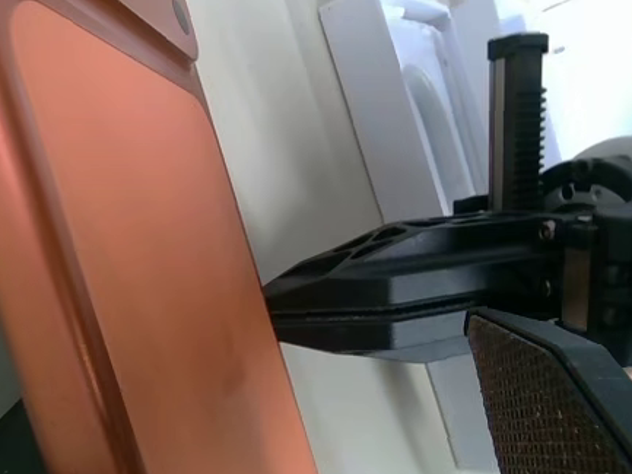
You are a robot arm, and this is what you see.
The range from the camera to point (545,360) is 0.077 meters.
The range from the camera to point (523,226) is 0.140 meters.
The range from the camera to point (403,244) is 0.131 meters.
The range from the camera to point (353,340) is 0.125 meters.
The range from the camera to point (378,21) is 0.203 meters.
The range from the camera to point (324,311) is 0.125 meters.
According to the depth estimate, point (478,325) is 0.106 meters from the camera.
